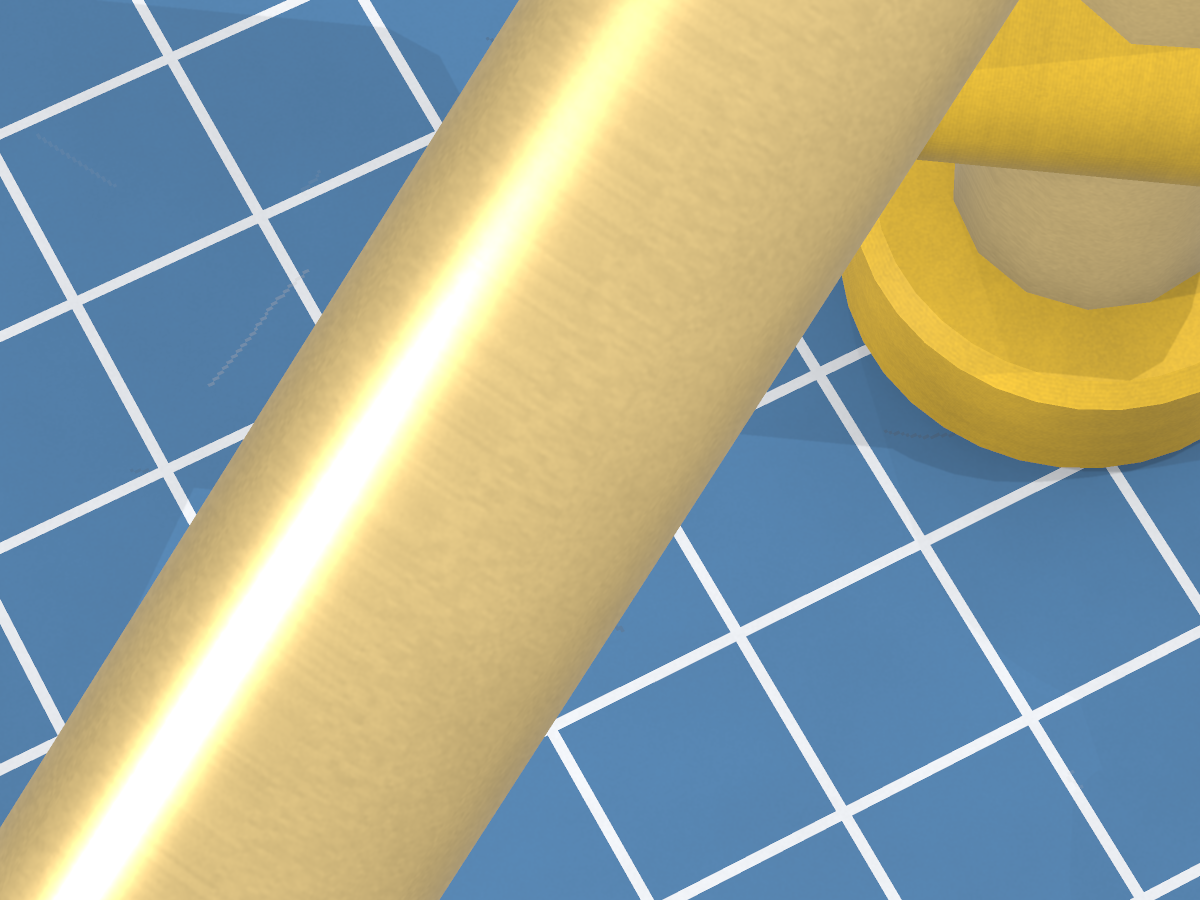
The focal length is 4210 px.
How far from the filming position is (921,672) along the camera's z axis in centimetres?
79.9

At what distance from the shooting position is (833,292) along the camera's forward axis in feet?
2.73

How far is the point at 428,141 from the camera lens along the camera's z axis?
2.764ft

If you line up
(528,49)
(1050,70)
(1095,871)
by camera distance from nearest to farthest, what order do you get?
(528,49), (1050,70), (1095,871)

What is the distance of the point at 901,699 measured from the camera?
2.613 feet

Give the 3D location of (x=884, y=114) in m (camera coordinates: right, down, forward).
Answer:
(0.035, -0.041, 0.514)

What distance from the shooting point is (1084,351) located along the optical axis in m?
0.79

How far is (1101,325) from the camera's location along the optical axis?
791 millimetres

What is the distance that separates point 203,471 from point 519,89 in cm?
30.7

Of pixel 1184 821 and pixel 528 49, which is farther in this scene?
pixel 1184 821

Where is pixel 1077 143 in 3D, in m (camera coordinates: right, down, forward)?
(0.081, -0.052, 0.718)

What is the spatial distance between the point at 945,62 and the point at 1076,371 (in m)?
0.28

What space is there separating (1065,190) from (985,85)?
52 mm

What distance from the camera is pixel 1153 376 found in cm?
78.7

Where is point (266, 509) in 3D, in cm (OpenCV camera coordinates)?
(-4.1, 0.7, 52.3)

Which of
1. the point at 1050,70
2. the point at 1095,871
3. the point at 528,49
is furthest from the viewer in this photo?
the point at 1095,871

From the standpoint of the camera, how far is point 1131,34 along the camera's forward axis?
2.297 feet

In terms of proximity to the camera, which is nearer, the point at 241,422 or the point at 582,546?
the point at 582,546

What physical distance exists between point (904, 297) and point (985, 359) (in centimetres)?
2.0

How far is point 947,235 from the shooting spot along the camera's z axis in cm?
79.8

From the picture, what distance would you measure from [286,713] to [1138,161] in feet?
0.84

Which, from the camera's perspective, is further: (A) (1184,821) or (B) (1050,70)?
(A) (1184,821)

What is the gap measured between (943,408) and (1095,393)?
3.5 cm
